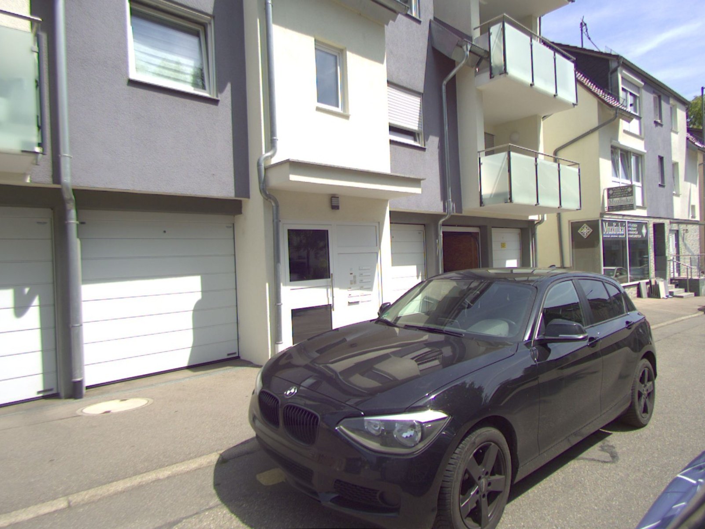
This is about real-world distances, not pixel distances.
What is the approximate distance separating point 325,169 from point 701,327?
9.68 meters

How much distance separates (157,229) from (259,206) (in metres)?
1.50

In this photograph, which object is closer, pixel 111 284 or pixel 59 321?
pixel 59 321

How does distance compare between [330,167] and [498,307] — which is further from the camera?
[330,167]

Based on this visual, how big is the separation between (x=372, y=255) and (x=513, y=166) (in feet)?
13.6

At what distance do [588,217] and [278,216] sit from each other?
1282cm

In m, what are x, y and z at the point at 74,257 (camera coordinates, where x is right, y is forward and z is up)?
(-3.32, 5.12, 0.08)

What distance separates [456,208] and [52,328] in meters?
8.31

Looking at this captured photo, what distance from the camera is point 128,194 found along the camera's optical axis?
5.69 meters

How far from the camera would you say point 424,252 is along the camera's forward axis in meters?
10.5

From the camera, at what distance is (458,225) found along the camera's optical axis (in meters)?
11.5

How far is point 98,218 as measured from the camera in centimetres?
572

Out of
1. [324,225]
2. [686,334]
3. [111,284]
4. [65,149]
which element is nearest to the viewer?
[65,149]

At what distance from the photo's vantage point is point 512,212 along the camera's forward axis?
12.3 meters

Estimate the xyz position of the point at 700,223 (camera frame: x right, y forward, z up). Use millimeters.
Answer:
(17243, 22201, 1952)

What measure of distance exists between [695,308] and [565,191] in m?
6.70

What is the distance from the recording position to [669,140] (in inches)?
759

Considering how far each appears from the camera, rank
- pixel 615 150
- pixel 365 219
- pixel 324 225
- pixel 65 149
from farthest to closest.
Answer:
pixel 615 150 → pixel 365 219 → pixel 324 225 → pixel 65 149

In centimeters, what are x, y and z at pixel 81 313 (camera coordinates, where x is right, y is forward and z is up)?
(-336, 533, -59)

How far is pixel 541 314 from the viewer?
188 inches

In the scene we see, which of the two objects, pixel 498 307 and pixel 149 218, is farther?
pixel 149 218

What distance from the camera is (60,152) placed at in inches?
190

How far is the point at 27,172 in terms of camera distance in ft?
15.5
